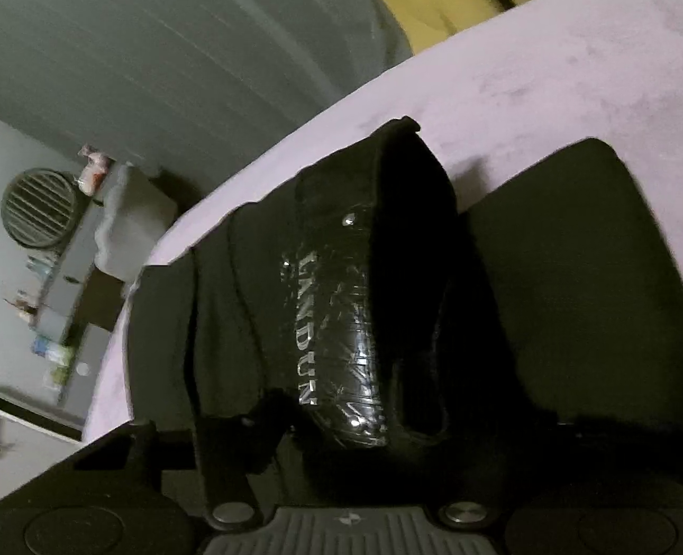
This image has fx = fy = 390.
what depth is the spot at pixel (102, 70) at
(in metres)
About 1.14 metres from the camera.
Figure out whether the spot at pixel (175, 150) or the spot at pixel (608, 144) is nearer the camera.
It looks like the spot at pixel (608, 144) is nearer.
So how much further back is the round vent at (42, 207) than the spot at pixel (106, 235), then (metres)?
The round vent at (42, 207) is farther by 0.36 metres.
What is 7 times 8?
56
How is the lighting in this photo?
Dim, with dark shadows
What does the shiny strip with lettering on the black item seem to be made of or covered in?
Clear, wrinkled plastic
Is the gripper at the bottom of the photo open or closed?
The gripper looks open.
